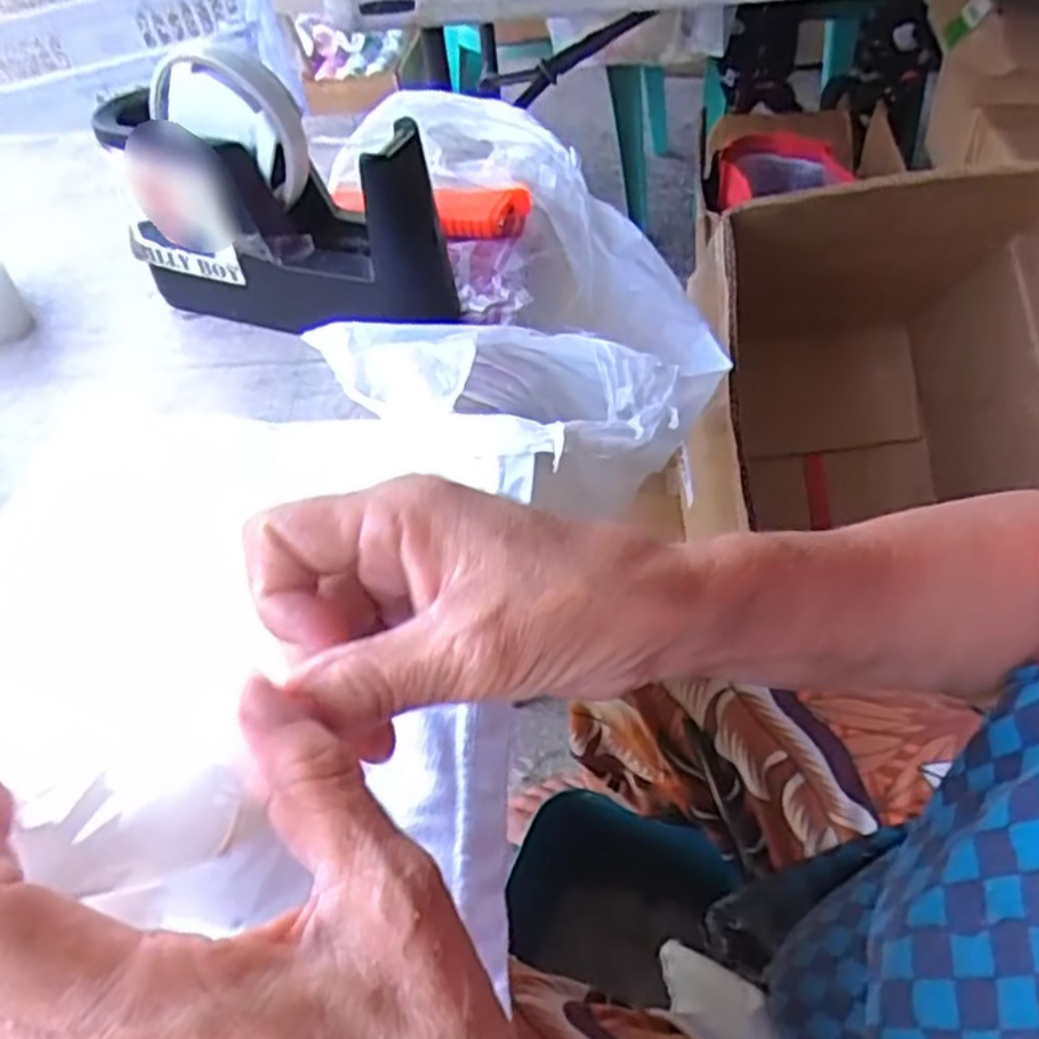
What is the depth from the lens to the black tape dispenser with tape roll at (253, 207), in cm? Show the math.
Opposite edges: (98, 142), (422, 142)
Physical span across the view ~ 17.0 cm
Apparent span = 422 - 98 = 324 px
Focal length ~ 870 px
Distance = focal length * physical span / apparent span = 870 * 17.0 / 324 = 45.6 cm
